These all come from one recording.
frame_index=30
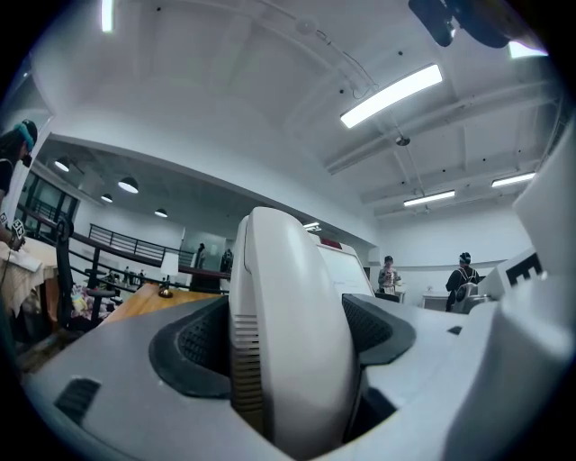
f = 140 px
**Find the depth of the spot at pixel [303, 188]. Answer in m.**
2.42m.

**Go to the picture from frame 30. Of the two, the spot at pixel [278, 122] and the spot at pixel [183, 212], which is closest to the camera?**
The nearer one is the spot at pixel [278, 122].

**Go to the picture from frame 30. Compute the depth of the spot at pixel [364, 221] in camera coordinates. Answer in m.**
Roughly 3.63m from the viewpoint.

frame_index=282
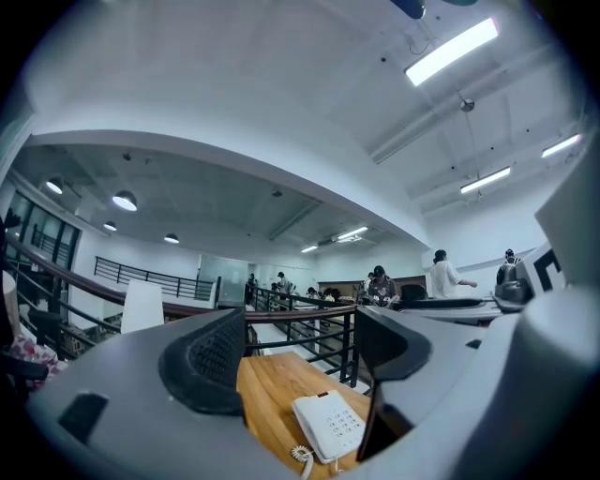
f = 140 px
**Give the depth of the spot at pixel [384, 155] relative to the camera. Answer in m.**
2.08m from the camera.

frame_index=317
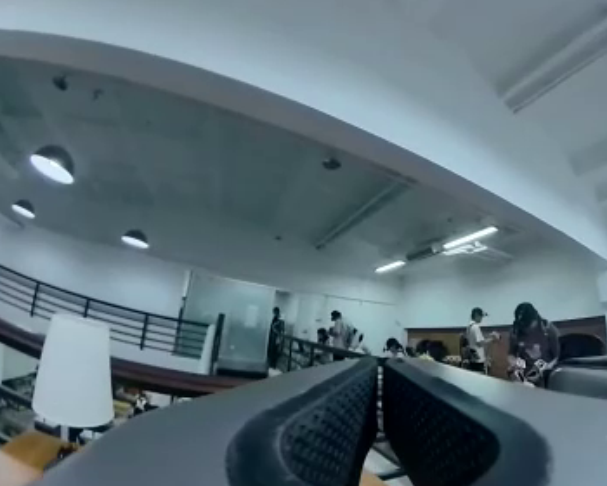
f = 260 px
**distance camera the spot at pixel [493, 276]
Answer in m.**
About 4.28m from the camera.

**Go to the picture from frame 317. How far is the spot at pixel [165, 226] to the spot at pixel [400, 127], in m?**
Best guess: 5.63m.

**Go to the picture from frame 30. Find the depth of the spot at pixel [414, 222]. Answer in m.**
3.41m from the camera.

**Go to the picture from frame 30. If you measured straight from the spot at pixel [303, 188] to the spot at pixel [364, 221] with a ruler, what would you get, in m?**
Close to 2.31m.

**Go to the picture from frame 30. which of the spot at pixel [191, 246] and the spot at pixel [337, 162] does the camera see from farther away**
I think the spot at pixel [191, 246].

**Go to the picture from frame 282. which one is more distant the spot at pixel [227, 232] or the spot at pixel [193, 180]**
The farther one is the spot at pixel [227, 232].

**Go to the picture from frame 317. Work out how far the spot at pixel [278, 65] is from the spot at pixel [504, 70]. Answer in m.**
2.14m or so.

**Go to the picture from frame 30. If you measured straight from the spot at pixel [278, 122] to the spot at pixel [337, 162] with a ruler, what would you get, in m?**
About 1.42m.

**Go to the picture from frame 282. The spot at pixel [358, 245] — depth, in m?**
It's about 5.44m away.

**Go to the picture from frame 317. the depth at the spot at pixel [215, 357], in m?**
5.63m, roughly.

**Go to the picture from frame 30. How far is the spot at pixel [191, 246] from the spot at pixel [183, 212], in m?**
~1.69m

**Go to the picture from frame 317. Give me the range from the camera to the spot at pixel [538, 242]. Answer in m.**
That's 3.49m.

